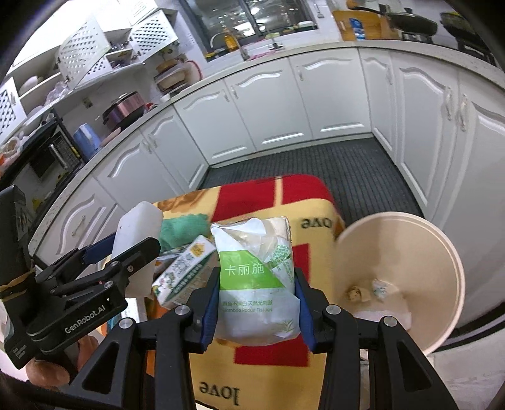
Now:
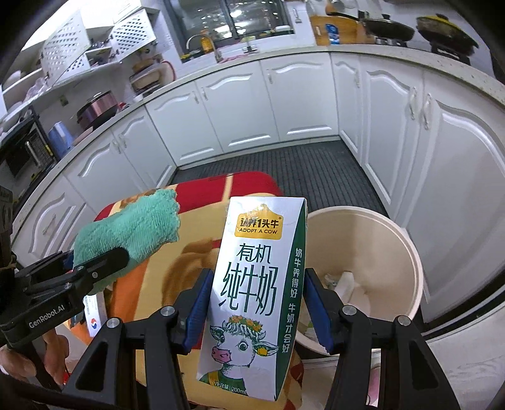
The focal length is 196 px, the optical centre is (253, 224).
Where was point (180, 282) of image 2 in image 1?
hidden
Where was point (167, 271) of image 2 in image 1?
hidden
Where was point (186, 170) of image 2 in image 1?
[219, 168]
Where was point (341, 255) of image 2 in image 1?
[385, 260]
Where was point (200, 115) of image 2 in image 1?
[231, 114]
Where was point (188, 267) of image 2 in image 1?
hidden
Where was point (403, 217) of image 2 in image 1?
[439, 220]
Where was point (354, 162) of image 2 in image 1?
[388, 161]
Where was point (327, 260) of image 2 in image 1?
[371, 265]
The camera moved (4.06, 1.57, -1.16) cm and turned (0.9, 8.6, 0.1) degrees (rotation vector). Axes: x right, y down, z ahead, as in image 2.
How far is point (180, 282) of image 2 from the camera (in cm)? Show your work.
Match in image 1: hidden, so can't triangulate
Depth ~ 24.9 cm
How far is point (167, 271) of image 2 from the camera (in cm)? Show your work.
Match in image 1: hidden, so can't triangulate
Depth ~ 26.7 cm
